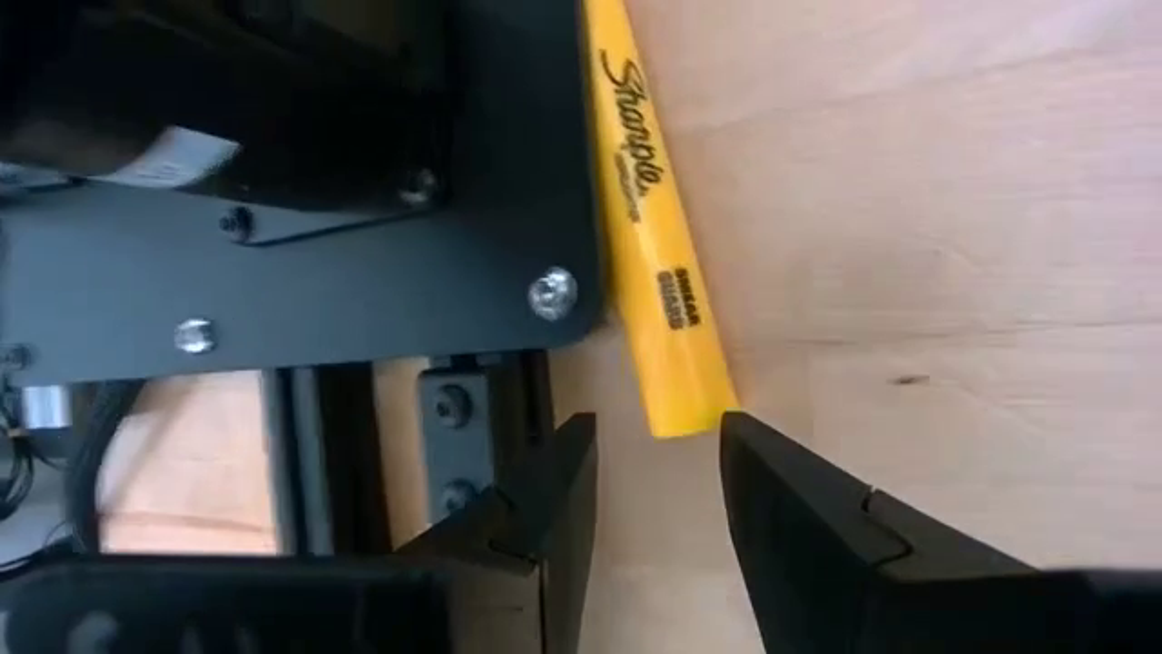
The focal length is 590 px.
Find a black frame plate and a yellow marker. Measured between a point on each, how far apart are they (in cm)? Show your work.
Black frame plate: pixel (400, 284), depth: about 12.9 cm
Yellow marker: pixel (656, 237), depth: about 12.1 cm
Offset in the image plane: about 5.6 cm
Depth offset = 12.9 - 12.1 = 0.8 cm
Distance = sqrt(offset in the image plane^2 + depth offset^2) = sqrt(5.6^2 + 0.8^2) = 5.7 cm
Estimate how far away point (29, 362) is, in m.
0.17
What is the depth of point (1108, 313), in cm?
10.7
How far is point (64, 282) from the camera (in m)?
0.16
